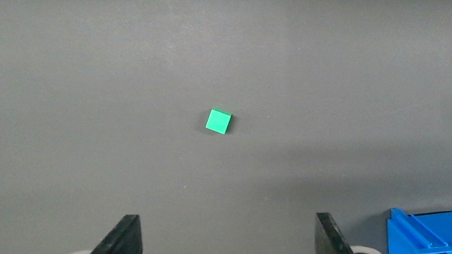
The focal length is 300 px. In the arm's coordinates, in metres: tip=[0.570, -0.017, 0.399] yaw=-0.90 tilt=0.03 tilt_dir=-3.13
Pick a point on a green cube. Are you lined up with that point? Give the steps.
Green cube: at (219, 120)
Spot straight below the gripper: (246, 130)
Error right in the image ≈ -0.049 m
Error up in the image ≈ 0.024 m
Image right, in the arm's axes = (cos(yaw), sin(yaw)) = (cos(-0.90), sin(-0.90)) = (0.622, -0.783)
Image up, in the arm's axes = (-sin(yaw), cos(yaw)) = (0.783, 0.622)
Move = error right × image right + error up × image up = -0.049 × (0.622, -0.783) + 0.024 × (0.783, 0.622) = (-0.012, 0.053) m
Goal = tip + move = (0.570, -0.017) + (-0.012, 0.053) = (0.558, 0.036) m
Distance to move = √((-0.012)² + 0.053²) = 0.054 m
Lined up (within 0.02 m)? 0.054 ≥ 0.02, so no
